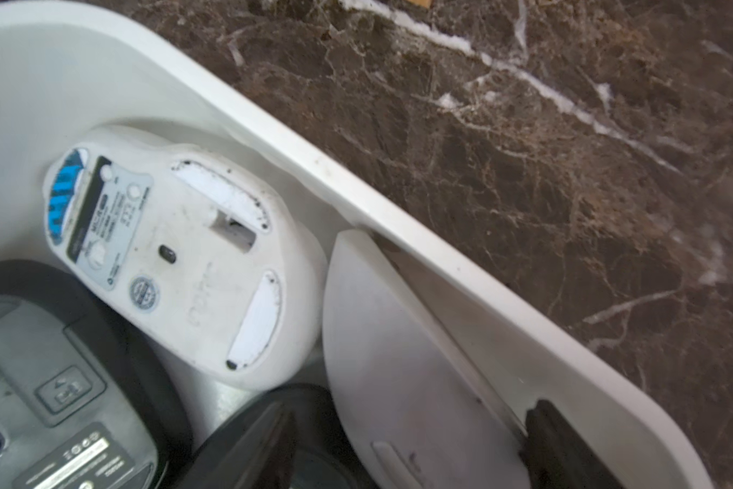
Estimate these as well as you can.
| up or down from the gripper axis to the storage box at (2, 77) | up |
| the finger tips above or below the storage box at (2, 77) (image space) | below |
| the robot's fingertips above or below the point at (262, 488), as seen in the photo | above |
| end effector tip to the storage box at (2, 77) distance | 14 centimeters |
